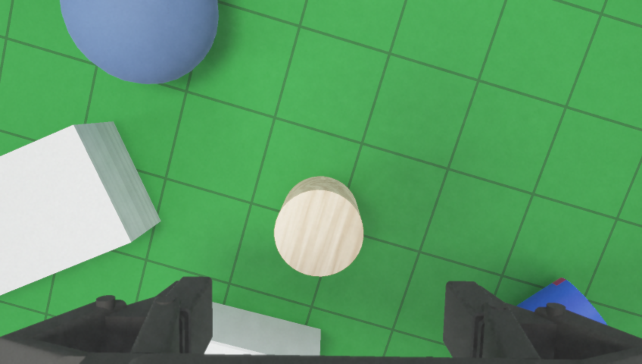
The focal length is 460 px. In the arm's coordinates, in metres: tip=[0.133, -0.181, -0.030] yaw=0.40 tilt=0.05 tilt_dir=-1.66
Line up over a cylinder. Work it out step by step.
Cylinder: pixel (319, 227)
Going straight down, the gripper lands at: (328, 260)
Gap right in the image ≈ -0.004 m
Gap up in the image ≈ 0.014 m
Image right, in the arm's axes = (cos(yaw), sin(yaw)) = (cos(0.40), sin(0.40)) = (0.921, 0.389)
Image up, in the arm's axes = (-sin(yaw), cos(yaw)) = (-0.389, 0.921)
Move = gap right · image right + gap up · image up = -0.004 · (0.921, 0.389) + 0.014 · (-0.389, 0.921) = (-0.009, 0.011) m
Goal = tip + move = (0.133, -0.181) + (-0.009, 0.011) = (0.124, -0.170) m
Distance to move = √((-0.009)² + 0.011²) = 0.014 m
Lined up to begin with (within 0.02 m)? 0.014 < 0.02, so yes
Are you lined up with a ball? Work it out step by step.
Ball: pixel (142, 36)
Going straight down, the gripper lands at: (328, 260)
Gap right in the image ≈ -0.065 m
Gap up in the image ≈ 0.084 m
Image right, in the arm's axes = (cos(yaw), sin(yaw)) = (cos(0.40), sin(0.40)) = (0.921, 0.389)
Image up, in the arm's axes = (-sin(yaw), cos(yaw)) = (-0.389, 0.921)
Move = gap right · image right + gap up · image up = -0.065 · (0.921, 0.389) + 0.084 · (-0.389, 0.921) = (-0.093, 0.052) m
Goal = tip + move = (0.133, -0.181) + (-0.093, 0.052) = (0.040, -0.129) m
Distance to move = √((-0.093)² + 0.052²) = 0.107 m
Lined up (within 0.02 m)? 0.107 ≥ 0.02, so no
